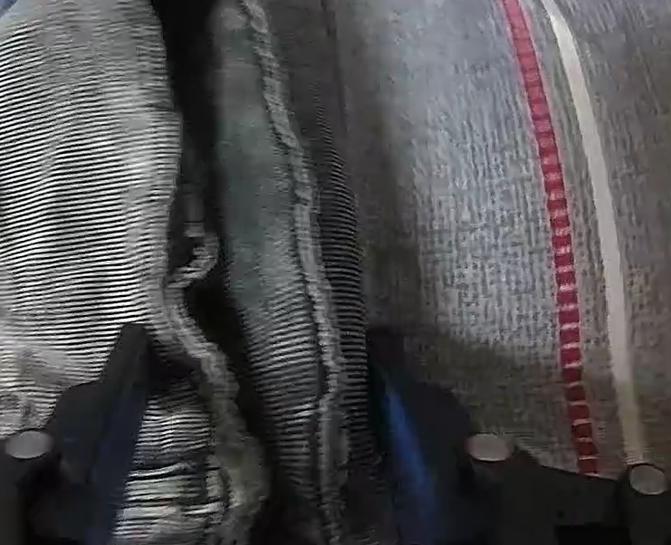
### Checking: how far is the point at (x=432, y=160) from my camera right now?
About 130 millimeters from the camera.

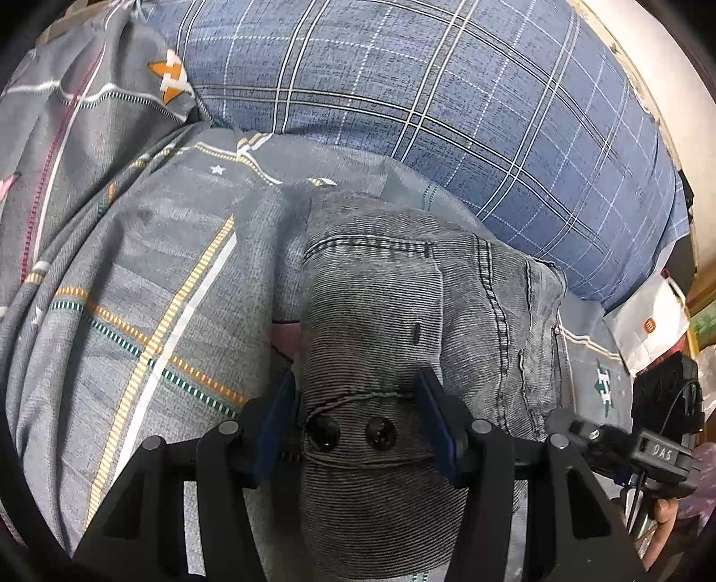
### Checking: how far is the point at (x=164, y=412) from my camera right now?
About 112 millimeters from the camera.

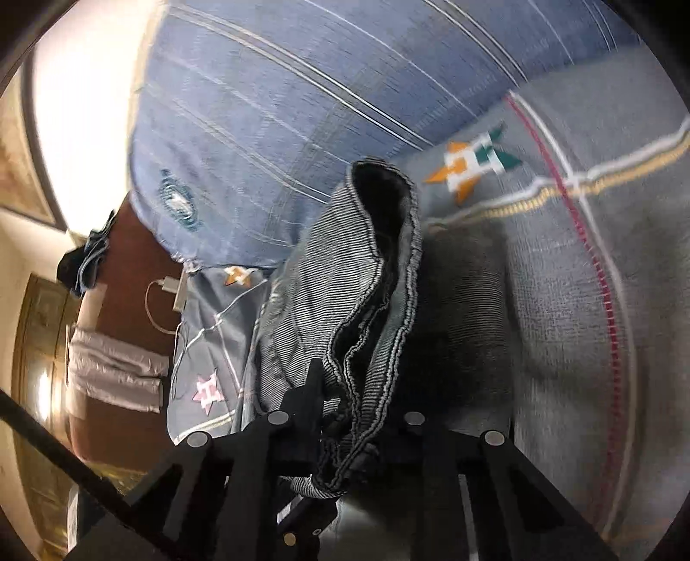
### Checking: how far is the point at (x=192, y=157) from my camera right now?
About 353 millimeters from the camera.

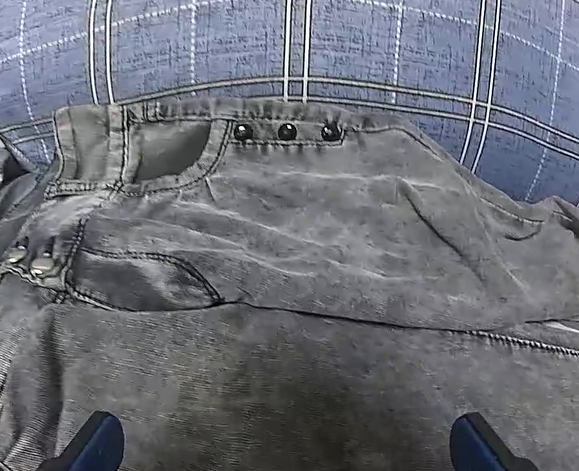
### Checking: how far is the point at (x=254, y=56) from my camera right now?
About 284 millimeters from the camera.

